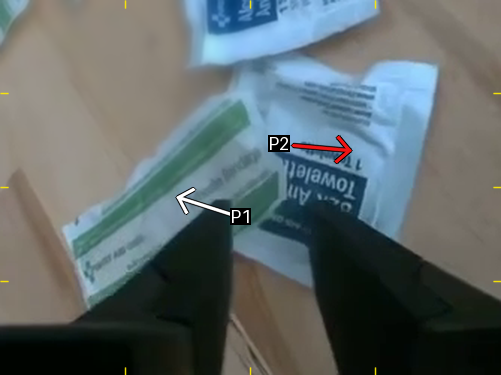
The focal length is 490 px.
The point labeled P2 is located 22 mm from the end effector's fingertips.
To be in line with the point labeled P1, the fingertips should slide 25 mm to the left.
